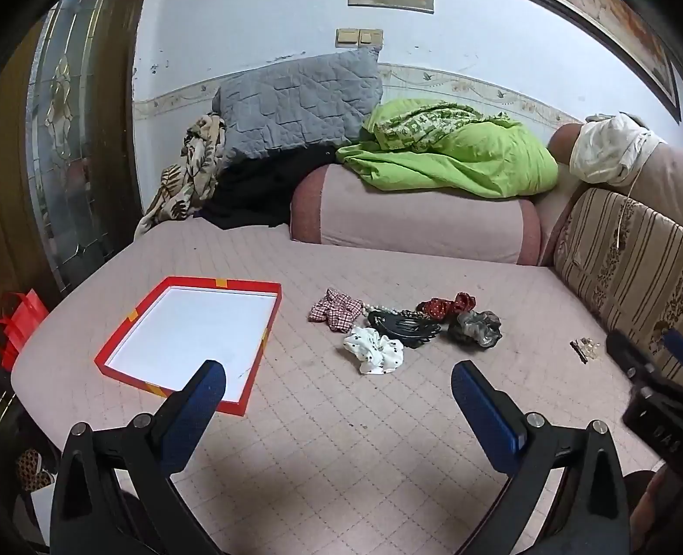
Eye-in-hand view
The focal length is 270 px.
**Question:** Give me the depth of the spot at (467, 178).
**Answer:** Roughly 26.1 inches.

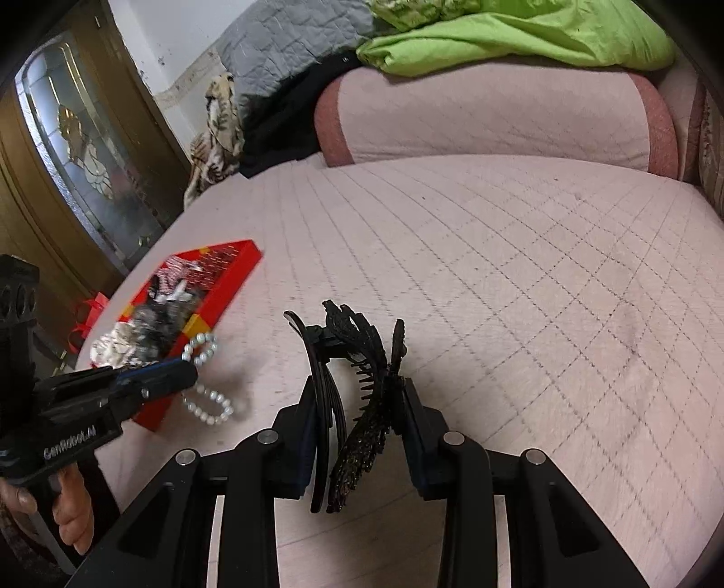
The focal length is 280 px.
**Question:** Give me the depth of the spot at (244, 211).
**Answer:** Roughly 20.1 inches.

